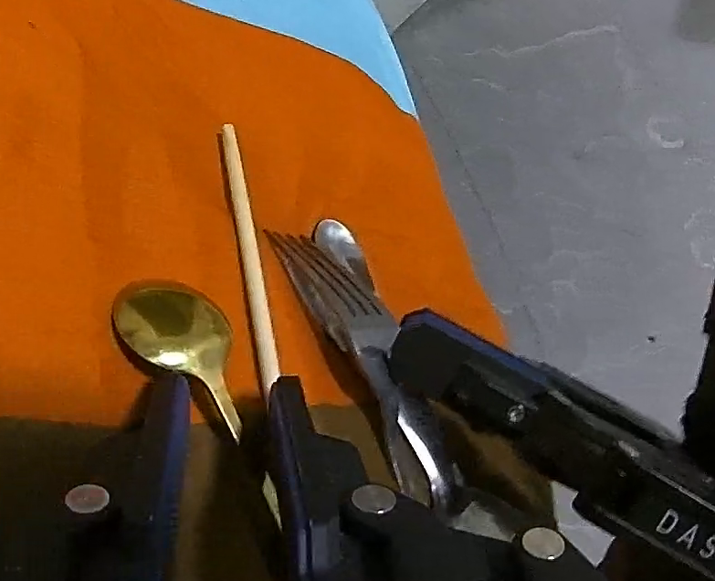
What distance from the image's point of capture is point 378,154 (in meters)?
0.236

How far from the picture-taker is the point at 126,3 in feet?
0.513

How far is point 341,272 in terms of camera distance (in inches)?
6.78

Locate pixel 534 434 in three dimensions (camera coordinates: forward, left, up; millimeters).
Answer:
(137, -47, -36)

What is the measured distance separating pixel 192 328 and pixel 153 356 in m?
0.013

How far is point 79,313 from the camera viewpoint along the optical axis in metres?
0.105

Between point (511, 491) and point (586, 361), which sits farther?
point (586, 361)

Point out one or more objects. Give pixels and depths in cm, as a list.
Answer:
- gold spoon (173, 326): 11.9 cm
- wooden chopstick (251, 253): 14.8 cm

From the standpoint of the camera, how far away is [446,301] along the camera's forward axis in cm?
22.5

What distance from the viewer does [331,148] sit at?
0.210 metres

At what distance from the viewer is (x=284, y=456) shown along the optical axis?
3.78 inches

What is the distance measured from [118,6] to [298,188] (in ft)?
0.280

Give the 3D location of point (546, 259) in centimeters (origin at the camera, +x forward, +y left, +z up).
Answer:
(69.2, -24.4, 3.5)

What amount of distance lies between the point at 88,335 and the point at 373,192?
137 millimetres

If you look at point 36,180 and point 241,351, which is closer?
point 36,180

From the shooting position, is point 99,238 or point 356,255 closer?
point 99,238

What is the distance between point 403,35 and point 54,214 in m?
0.843

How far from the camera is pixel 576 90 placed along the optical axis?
2.151 feet
